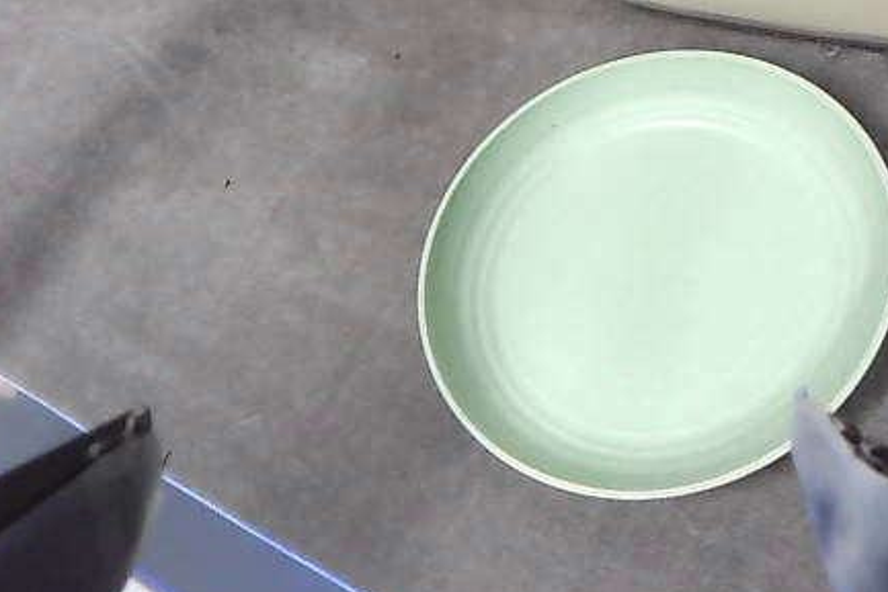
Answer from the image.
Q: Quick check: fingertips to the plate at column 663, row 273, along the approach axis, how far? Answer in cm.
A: 24 centimetres
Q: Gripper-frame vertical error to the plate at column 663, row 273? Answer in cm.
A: Down: 7 centimetres
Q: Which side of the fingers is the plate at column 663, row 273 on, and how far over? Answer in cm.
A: Right: 7 centimetres
